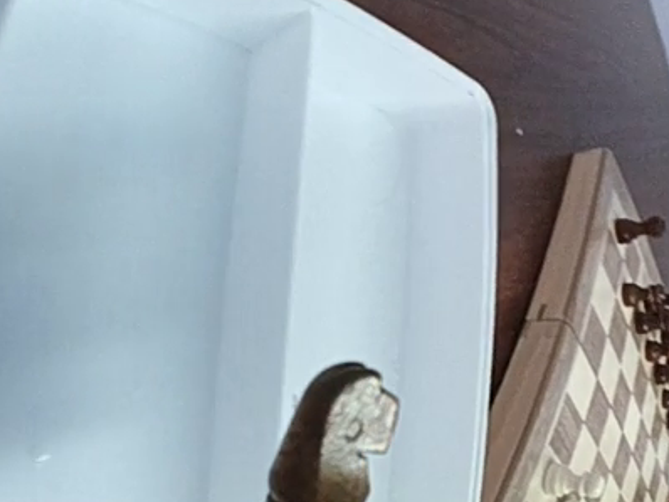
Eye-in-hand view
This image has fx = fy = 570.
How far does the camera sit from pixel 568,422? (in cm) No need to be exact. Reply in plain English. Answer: Pixel 568,422 is at a depth of 26 centimetres.
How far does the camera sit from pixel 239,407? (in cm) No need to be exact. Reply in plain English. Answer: Pixel 239,407 is at a depth of 16 centimetres.
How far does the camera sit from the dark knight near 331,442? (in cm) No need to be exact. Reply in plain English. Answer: The dark knight near 331,442 is at a depth of 8 centimetres.
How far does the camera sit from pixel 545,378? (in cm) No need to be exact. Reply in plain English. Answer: Pixel 545,378 is at a depth of 25 centimetres.
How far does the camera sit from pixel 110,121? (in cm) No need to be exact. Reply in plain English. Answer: Pixel 110,121 is at a depth of 14 centimetres.
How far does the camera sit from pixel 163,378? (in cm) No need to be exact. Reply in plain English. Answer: Pixel 163,378 is at a depth of 15 centimetres.
